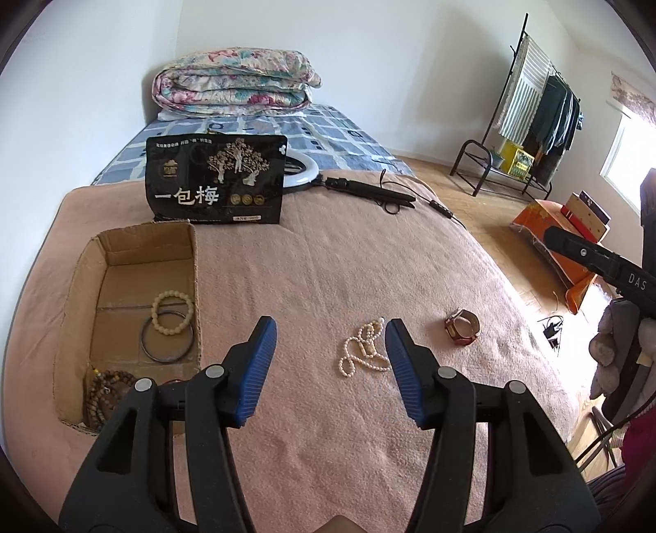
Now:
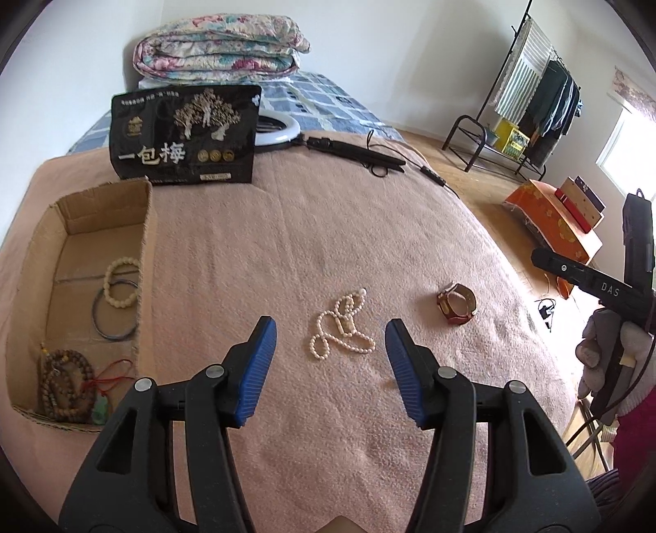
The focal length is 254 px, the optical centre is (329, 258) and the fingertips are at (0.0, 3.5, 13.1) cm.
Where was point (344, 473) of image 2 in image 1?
[368, 470]
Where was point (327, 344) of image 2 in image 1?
[353, 364]
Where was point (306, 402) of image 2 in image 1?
[336, 411]
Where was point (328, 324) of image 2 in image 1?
[353, 348]
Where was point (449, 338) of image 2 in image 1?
[456, 357]
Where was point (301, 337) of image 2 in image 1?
[331, 359]
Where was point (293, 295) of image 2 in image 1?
[323, 324]
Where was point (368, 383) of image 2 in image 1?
[387, 396]
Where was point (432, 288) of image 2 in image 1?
[441, 314]
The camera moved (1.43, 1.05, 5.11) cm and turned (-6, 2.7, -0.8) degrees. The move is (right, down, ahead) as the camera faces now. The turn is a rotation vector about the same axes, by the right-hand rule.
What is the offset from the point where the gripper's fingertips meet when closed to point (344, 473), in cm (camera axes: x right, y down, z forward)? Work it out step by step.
Match in image 1: (368, 470)
Lens distortion: too large to triangulate
Depth by eye ≈ 15.7 cm
Right of the camera ≈ 1.3 cm
Down from the camera ≈ 18.3 cm
Offset = (right, down, depth) - fingertips = (1.3, 18.3, 15.7) - (0.0, 3.5, 13.1) = (1.3, 14.8, 2.6) cm
Would closing now pinch that exact spot? no
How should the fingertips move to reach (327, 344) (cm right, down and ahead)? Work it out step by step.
Match in image 1: (353, 364)
Lens distortion: too large to triangulate
Depth by eye ≈ 23.3 cm
Right of the camera ≈ -0.1 cm
Down from the camera ≈ 8.2 cm
Offset = (right, down, depth) - fingertips = (-0.1, 8.2, 23.3) - (0.0, 3.5, 13.1) = (-0.1, 4.7, 10.2) cm
Would closing now pinch that exact spot? no
